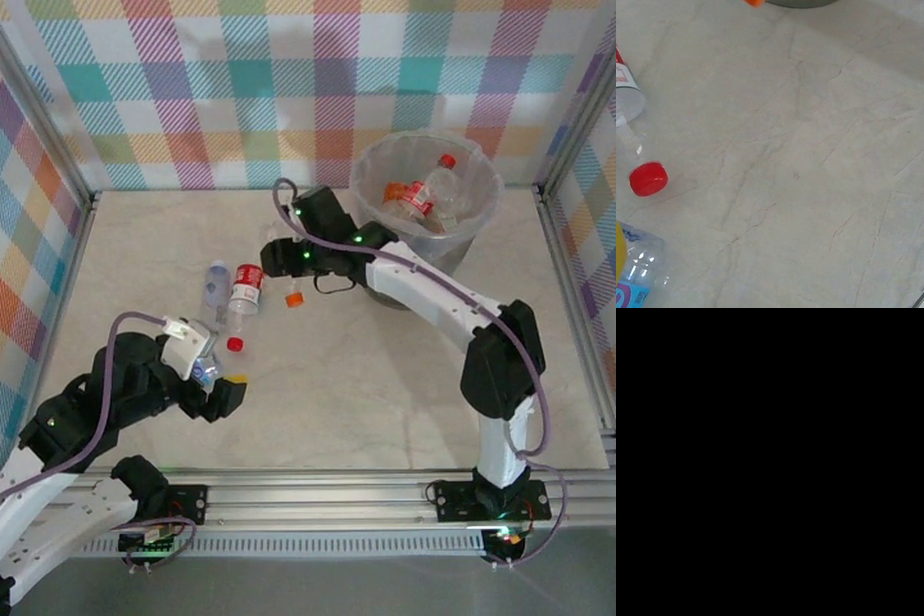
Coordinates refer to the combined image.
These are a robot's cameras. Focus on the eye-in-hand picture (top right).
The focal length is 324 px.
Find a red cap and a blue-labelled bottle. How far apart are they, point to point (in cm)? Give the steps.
Red cap: pixel (649, 178), depth: about 28.8 cm
Blue-labelled bottle: pixel (632, 282), depth: about 23.3 cm
Gap across the image: about 6.6 cm
Depth gap = 28.8 - 23.3 = 5.5 cm
Distance = sqrt(gap across the image^2 + depth gap^2) = sqrt(6.6^2 + 5.5^2) = 8.6 cm
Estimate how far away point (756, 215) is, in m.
0.32
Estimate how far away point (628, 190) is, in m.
0.32
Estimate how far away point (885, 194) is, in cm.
34.9
